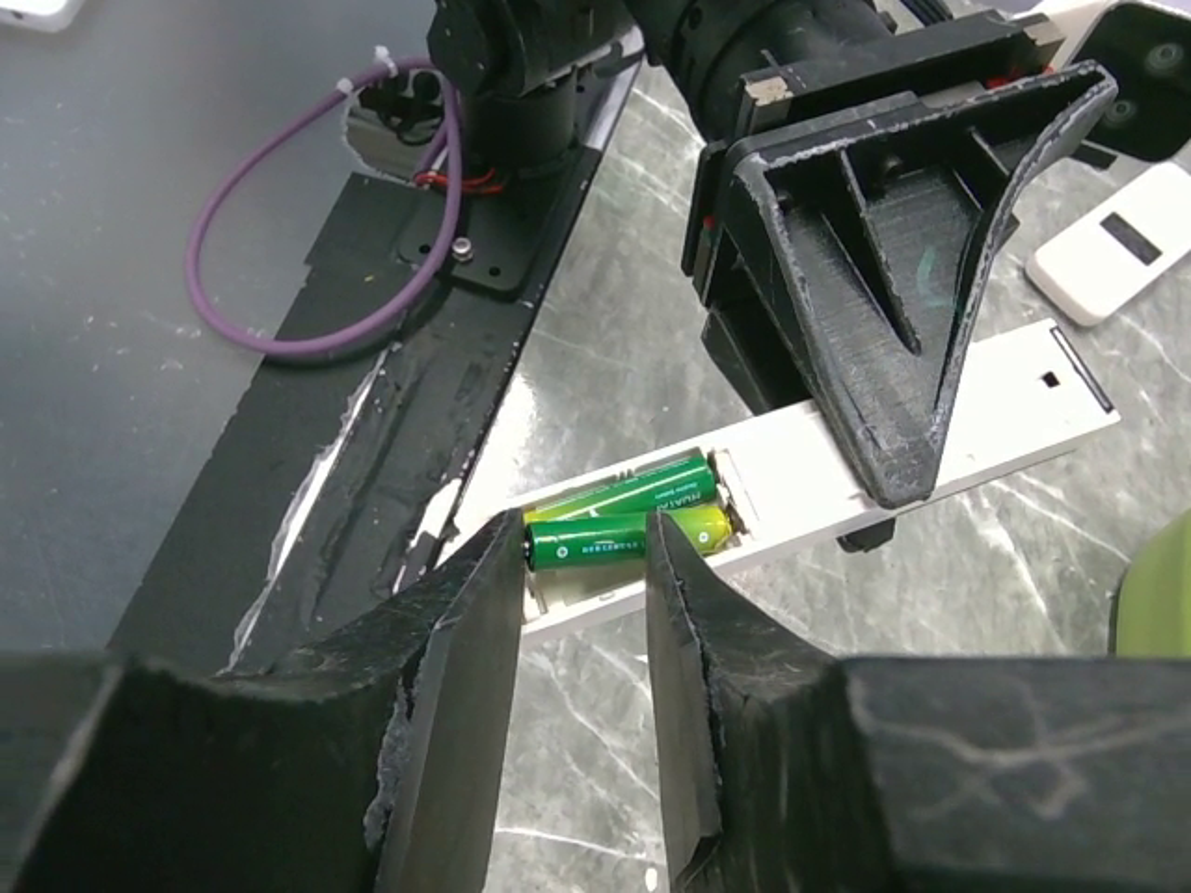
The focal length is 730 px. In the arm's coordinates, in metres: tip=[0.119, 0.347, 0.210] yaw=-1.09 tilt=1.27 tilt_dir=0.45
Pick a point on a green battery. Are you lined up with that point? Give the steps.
Green battery: pixel (581, 540)
Where the gripper would land if lowered straight down: (582, 533)
Error right in the picture ≈ 0.000 m
Error up in the picture ≈ -0.001 m
Picture right, in the arm's axes = (cos(yaw), sin(yaw)) = (cos(-1.09), sin(-1.09)) = (0.462, -0.887)
Picture up, in the arm's axes = (-sin(yaw), cos(yaw)) = (0.887, 0.462)
Move = error right * picture right + error up * picture up = 0.000 * (0.462, -0.887) + (-0.001) * (0.887, 0.462) = (-0.001, 0.000) m
Target = tip + move = (0.119, 0.347) + (-0.001, 0.000) = (0.118, 0.347) m
Distance to move = sqrt((-0.001)^2 + 0.000^2) = 0.001 m
Lined up (within 0.02 m)? 0.001 < 0.02, so yes
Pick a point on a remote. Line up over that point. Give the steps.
Remote: pixel (1102, 261)
Where the gripper would land if lowered straight down: (582, 533)
Error right in the picture ≈ 0.308 m
Error up in the picture ≈ 0.221 m
Picture right, in the arm's axes = (cos(yaw), sin(yaw)) = (cos(-1.09), sin(-1.09)) = (0.462, -0.887)
Picture up, in the arm's axes = (-sin(yaw), cos(yaw)) = (0.887, 0.462)
Move = error right * picture right + error up * picture up = 0.308 * (0.462, -0.887) + 0.221 * (0.887, 0.462) = (0.338, -0.171) m
Target = tip + move = (0.119, 0.347) + (0.338, -0.171) = (0.457, 0.176) m
Distance to move = sqrt(0.338^2 + (-0.171)^2) = 0.379 m
Lined up to begin with (within 0.02 m)? 0.379 >= 0.02, so no
